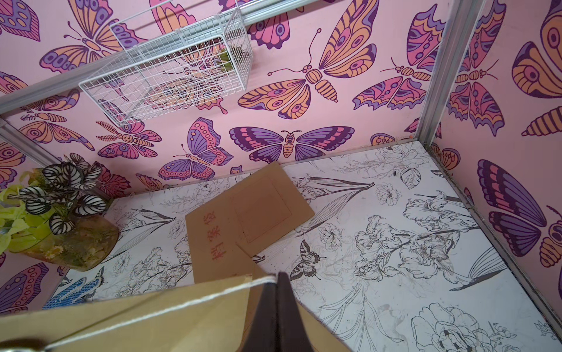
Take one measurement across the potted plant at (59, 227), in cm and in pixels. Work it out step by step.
True size: about 26.7 cm
Endpoints: (59, 164), (59, 264)
Apparent size = 264 - 164 = 100 px
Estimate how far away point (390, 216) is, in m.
0.461
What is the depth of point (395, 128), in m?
0.585
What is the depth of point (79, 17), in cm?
41.5
